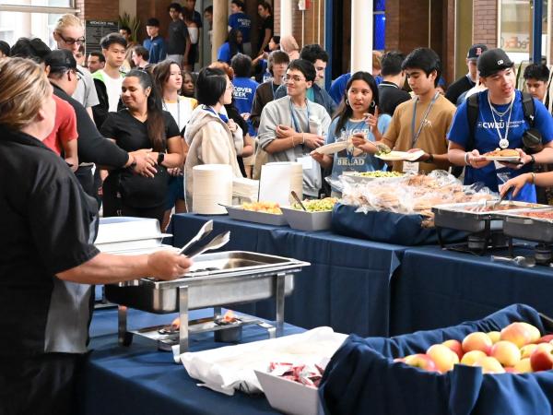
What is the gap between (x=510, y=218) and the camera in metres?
4.00

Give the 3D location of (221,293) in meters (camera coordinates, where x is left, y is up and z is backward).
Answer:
(0.13, -0.21, -2.80)

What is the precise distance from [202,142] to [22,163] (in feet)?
11.3

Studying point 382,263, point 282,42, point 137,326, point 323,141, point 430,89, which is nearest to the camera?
point 137,326

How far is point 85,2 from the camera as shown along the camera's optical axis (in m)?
19.3

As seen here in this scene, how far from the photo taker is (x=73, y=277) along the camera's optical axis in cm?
254

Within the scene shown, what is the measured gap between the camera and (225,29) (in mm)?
16528

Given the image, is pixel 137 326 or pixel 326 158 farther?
pixel 326 158

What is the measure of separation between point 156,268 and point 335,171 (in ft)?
11.3

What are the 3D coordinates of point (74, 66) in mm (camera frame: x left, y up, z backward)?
(902, 629, -5109)

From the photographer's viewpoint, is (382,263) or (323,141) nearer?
(382,263)

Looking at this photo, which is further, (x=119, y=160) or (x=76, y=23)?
(x=76, y=23)

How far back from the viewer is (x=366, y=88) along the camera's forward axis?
591cm

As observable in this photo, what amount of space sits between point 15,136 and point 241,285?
0.67 m

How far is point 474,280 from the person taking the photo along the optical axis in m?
4.02

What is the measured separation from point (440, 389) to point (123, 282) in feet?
3.10

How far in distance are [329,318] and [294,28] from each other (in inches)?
441

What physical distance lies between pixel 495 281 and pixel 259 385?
1.72 metres

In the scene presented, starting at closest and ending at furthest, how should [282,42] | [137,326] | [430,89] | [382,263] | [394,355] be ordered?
[394,355]
[137,326]
[382,263]
[430,89]
[282,42]

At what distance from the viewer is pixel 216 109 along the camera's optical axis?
242 inches

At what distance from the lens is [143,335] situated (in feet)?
9.43

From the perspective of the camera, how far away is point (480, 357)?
7.30 ft

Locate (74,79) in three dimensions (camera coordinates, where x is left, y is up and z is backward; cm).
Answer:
(89, 56, -505)
